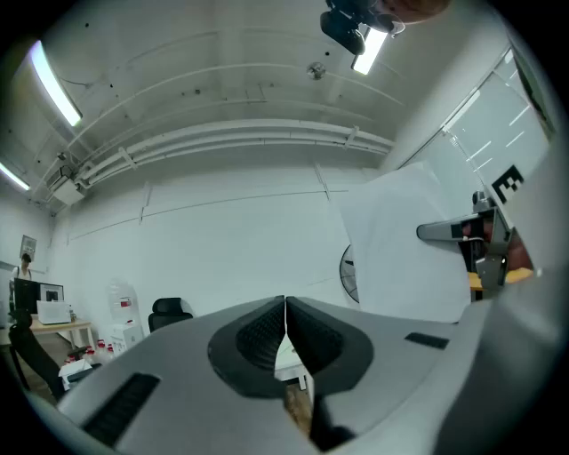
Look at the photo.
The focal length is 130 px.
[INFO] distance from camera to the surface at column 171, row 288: 1.14 m
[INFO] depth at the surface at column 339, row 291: 1.38 m
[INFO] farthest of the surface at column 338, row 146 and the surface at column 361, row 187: the surface at column 338, row 146
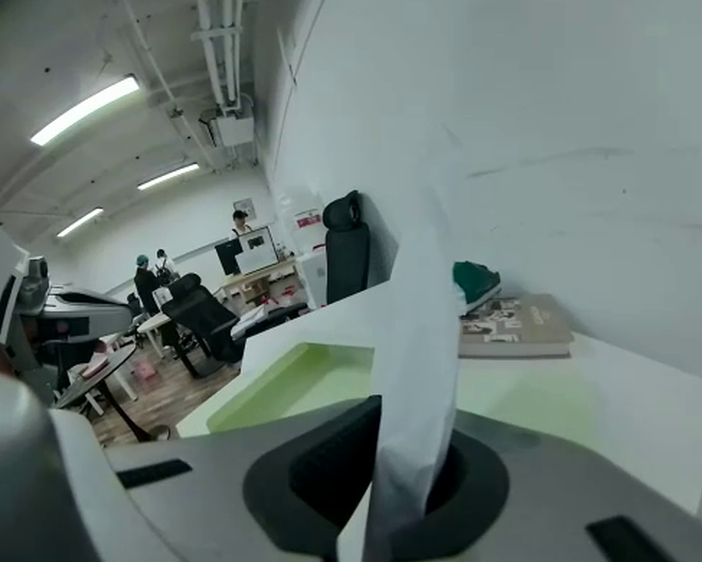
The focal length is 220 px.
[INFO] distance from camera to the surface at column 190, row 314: 1.64 m
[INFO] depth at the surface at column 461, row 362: 0.34 m
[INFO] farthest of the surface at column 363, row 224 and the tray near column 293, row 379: the surface at column 363, row 224
